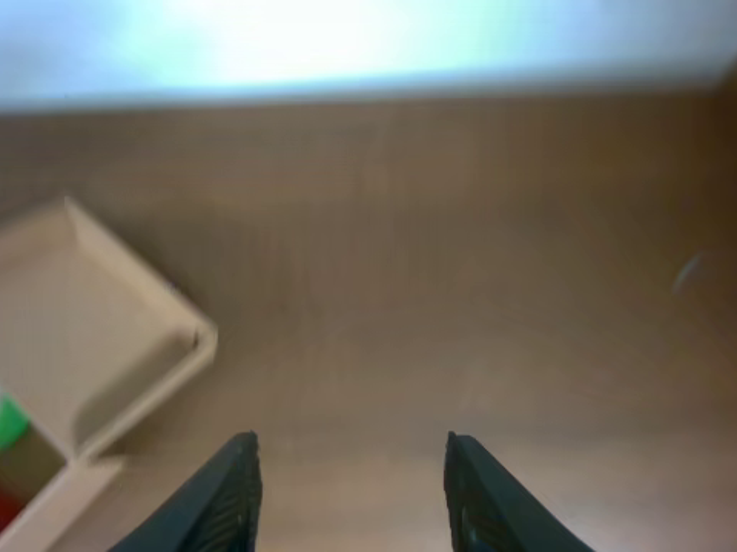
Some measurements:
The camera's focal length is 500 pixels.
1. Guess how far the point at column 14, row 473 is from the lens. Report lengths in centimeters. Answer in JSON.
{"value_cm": 44.0}
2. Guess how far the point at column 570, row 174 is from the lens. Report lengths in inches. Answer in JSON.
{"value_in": 21.2}
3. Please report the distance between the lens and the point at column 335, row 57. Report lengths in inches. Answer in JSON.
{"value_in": 21.7}
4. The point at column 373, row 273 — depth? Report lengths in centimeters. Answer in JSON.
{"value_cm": 50.3}
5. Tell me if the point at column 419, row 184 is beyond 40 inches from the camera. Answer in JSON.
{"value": false}
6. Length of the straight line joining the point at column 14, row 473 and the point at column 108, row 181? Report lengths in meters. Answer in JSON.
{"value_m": 0.296}
